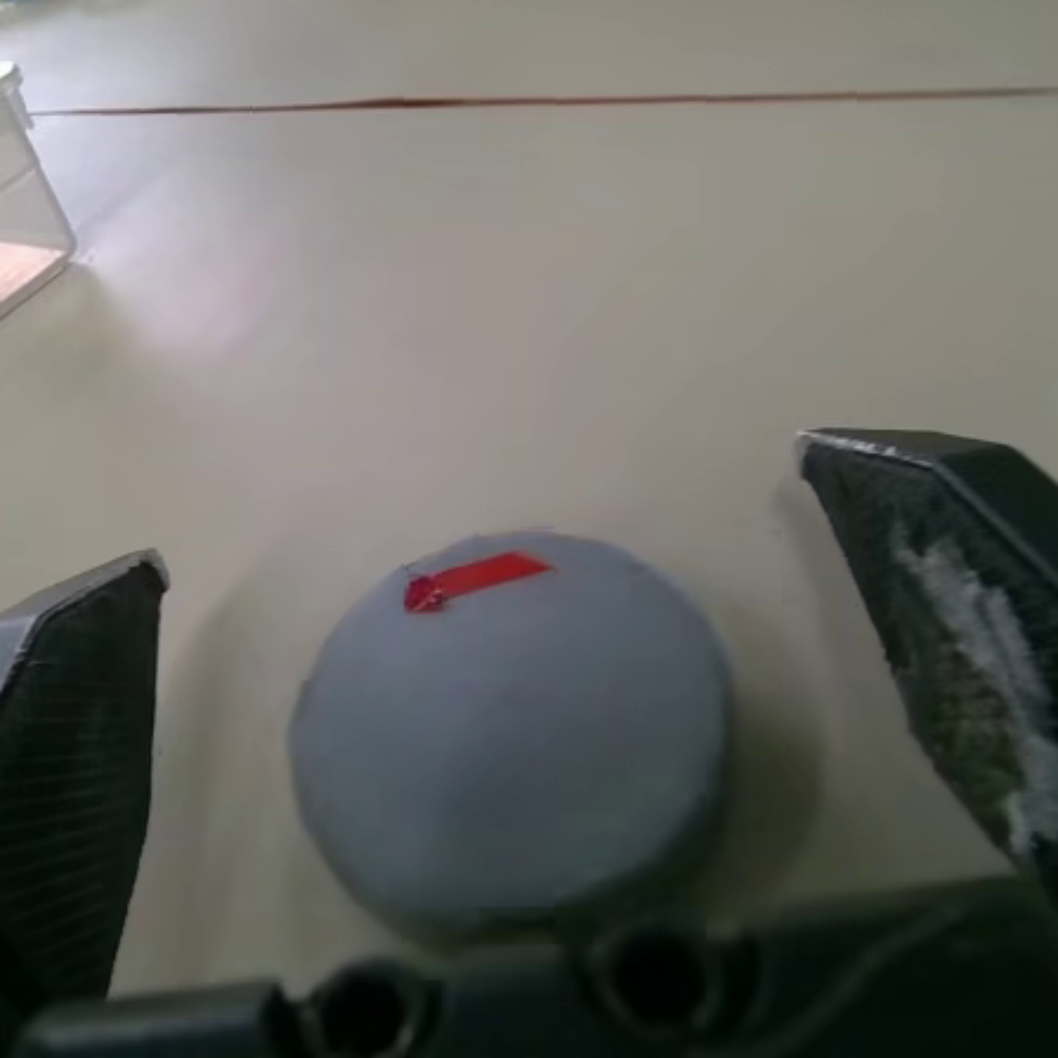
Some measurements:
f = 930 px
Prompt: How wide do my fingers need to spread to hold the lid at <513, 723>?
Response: 4.3 centimeters

